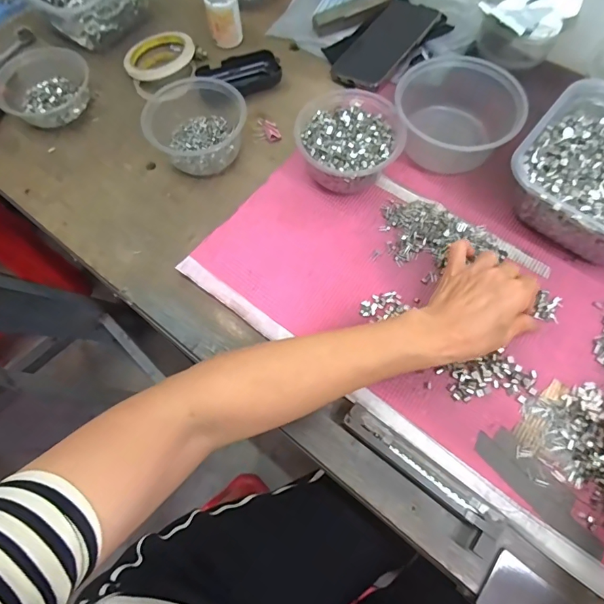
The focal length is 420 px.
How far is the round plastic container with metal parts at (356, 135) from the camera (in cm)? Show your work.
Opposite edges: (295, 140), (405, 140)
True span ≈ 12.5 cm
Span in the image = 405 - 295 = 110 px
Distance from the camera = focal length * true span / span in the image = 420 * 12.5 / 110 = 47.7 cm
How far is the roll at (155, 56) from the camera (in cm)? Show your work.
Opposite edges: (124, 69), (194, 43)
True span ≈ 10.2 cm
Span in the image = sqrt((194 - 124)^2 + (69 - 43)^2) = 75 px
Distance from the camera = focal length * true span / span in the image = 420 * 10.2 / 75 = 57.1 cm
